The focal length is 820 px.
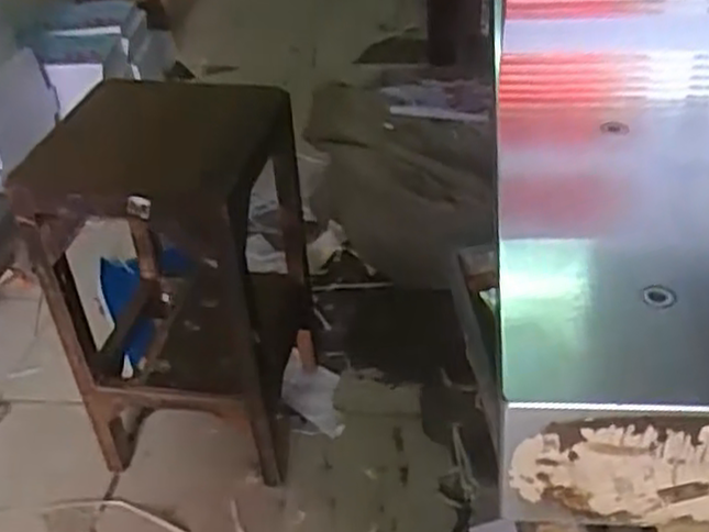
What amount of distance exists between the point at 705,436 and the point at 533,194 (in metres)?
0.257

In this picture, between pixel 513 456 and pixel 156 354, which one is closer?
pixel 513 456

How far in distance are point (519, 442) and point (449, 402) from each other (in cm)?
101.5

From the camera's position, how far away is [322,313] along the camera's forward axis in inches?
64.40

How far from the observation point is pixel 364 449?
1.358 metres

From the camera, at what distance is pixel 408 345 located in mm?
1498

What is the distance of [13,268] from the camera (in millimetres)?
1731

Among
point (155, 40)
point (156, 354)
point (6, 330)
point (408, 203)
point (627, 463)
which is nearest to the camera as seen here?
point (627, 463)

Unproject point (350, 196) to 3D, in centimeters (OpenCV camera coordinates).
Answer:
(-0.8, -13.6, 159.6)

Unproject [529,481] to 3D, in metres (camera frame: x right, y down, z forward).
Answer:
(0.087, 0.107, 0.404)

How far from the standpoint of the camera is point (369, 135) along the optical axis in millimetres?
1476

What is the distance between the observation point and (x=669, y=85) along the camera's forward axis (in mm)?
553

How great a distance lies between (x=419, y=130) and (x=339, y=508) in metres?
0.664

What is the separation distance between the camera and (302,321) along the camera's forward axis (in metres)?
1.380

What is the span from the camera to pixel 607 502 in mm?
405

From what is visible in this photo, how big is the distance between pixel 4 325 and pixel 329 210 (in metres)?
0.676

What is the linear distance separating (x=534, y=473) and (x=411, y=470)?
93.6 cm

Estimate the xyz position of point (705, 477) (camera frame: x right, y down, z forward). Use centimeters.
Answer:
(16.8, 10.1, 38.7)

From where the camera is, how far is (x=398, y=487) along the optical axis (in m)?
1.295

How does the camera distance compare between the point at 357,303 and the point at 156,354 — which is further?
the point at 357,303

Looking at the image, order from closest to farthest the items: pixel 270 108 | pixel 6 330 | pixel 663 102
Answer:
pixel 663 102 < pixel 270 108 < pixel 6 330

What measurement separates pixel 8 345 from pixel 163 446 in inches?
16.46

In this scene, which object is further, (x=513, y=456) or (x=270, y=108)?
(x=270, y=108)
